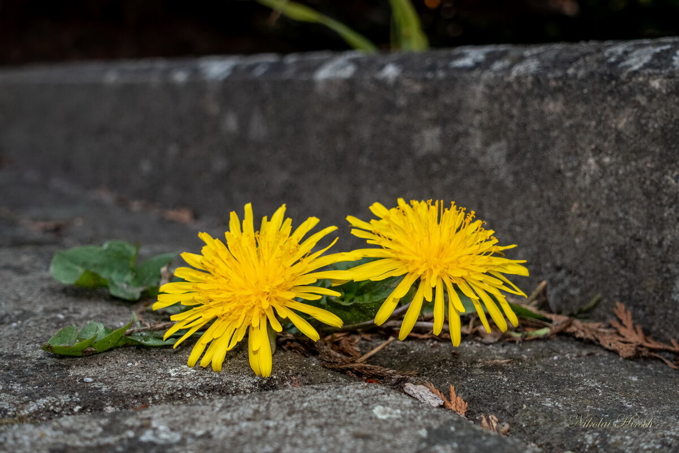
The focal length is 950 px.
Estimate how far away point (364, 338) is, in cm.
23.5
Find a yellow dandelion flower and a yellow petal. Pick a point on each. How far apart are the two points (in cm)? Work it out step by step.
Yellow dandelion flower: pixel (251, 287), depth ≈ 20.2 cm
Yellow petal: pixel (412, 312), depth ≈ 20.2 cm
Difference in the image plane ≈ 3.5 cm
Depth difference = 20.2 − 20.2 = 0.0 cm
Distance = √(difference in the image plane² + depth difference²) = √(3.5² + 0.0²) = 3.5 cm
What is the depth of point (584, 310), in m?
0.26
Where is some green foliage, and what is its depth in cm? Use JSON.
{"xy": [99, 340], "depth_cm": 21.0}
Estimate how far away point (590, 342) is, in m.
0.24
